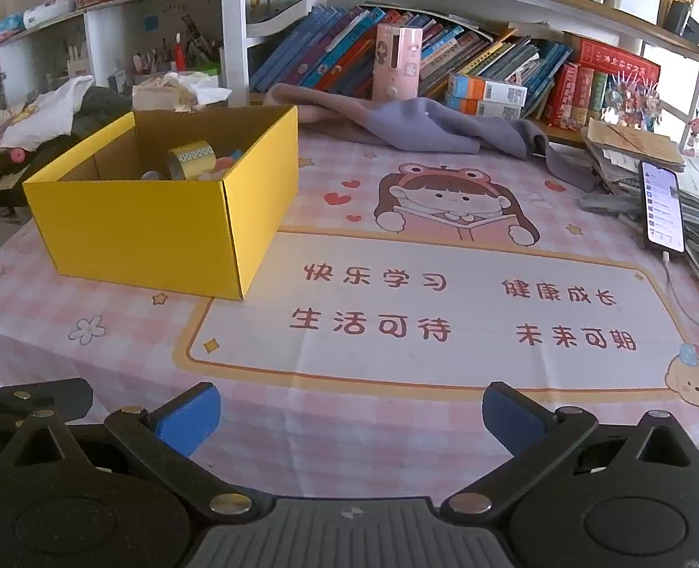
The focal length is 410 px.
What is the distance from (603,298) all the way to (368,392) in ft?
0.92

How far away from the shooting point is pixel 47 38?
831mm

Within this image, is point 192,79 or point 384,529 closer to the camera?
point 384,529

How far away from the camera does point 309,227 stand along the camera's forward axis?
0.45 m

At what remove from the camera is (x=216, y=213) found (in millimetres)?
294

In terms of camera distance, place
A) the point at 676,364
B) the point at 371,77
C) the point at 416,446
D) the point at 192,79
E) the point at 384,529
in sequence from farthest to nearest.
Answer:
the point at 371,77 > the point at 192,79 > the point at 676,364 > the point at 416,446 > the point at 384,529

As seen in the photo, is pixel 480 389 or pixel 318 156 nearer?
pixel 480 389

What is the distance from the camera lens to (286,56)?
28.38 inches

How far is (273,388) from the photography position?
28.4 centimetres

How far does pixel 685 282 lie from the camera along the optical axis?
404 mm

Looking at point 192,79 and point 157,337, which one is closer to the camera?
point 157,337

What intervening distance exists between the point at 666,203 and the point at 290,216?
0.54m

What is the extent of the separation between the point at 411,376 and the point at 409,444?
5.2 cm

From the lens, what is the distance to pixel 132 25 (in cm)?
81.2

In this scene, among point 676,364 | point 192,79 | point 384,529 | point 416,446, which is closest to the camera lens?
point 384,529

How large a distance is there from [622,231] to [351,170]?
0.41m

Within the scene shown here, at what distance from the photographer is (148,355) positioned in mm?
299

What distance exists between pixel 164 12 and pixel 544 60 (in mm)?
943

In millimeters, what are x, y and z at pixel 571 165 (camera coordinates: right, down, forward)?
(399, -213, 633)

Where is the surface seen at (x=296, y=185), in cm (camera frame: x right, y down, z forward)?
(-6.7, -12.3, 49.8)

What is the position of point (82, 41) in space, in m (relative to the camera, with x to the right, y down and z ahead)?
(-0.695, -0.636, 0.750)

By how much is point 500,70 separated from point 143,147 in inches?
25.47

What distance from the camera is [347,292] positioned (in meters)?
0.37
